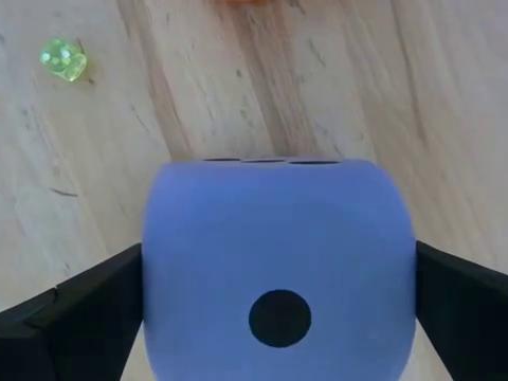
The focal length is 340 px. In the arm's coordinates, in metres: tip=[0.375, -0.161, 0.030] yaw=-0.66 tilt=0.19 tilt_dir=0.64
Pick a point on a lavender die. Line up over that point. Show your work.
Lavender die: pixel (279, 264)
Spot straight below the gripper: (275, 253)
Error right in the image ≈ -0.001 m
Error up in the image ≈ 0.005 m, after correcting for the viewing angle (in raw pixels, the point is below the landing spot)
Image right, in the arm's axes = (cos(yaw), sin(yaw)) = (cos(-0.66), sin(-0.66)) = (0.790, -0.613)
Image up, in the arm's axes = (-sin(yaw), cos(yaw)) = (0.613, 0.790)
Move = error right × image right + error up × image up = -0.001 × (0.790, -0.613) + 0.005 × (0.613, 0.790) = (0.002, 0.005) m
New position = tip + move = (0.375, -0.161) + (0.002, 0.005) = (0.377, -0.156) m
Length of the move = √(0.002² + 0.005²) = 0.005 m
Lined up before the move (within 0.02 m)? 0.005 < 0.02, so yes
